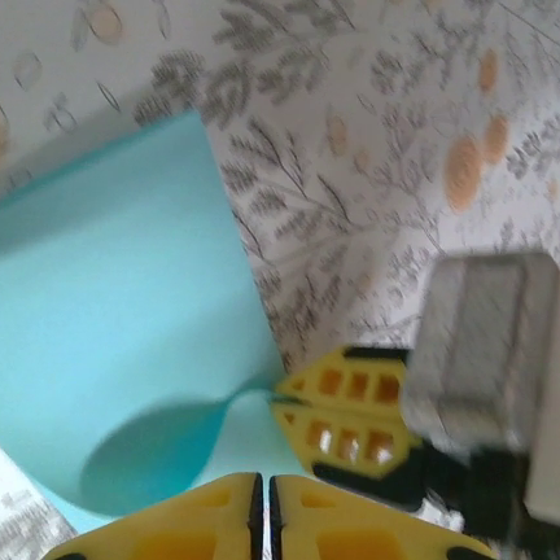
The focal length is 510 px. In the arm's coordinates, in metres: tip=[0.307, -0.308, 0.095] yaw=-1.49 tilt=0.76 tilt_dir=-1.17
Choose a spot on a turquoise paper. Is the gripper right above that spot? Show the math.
Turquoise paper: pixel (87, 311)
Going straight down, the gripper lands at: (87, 385)
Gap right in the picture ≈ 0.002 m
Gap up in the picture ≈ 0.022 m
Picture right, in the arm's axes = (cos(yaw), sin(yaw)) = (cos(-1.49), sin(-1.49)) = (0.081, -0.997)
Picture up, in the arm's axes = (-sin(yaw), cos(yaw)) = (0.997, 0.081)
Move = gap right · picture right + gap up · picture up = 0.002 · (0.081, -0.997) + 0.022 · (0.997, 0.081) = (0.022, 0.000) m
New position = tip + move = (0.307, -0.308) + (0.022, 0.000) = (0.329, -0.308) m
Length of the move = √(0.022² + 0.000²) = 0.022 m
Lined up (within 0.02 m)? 0.022 ≥ 0.02, so no
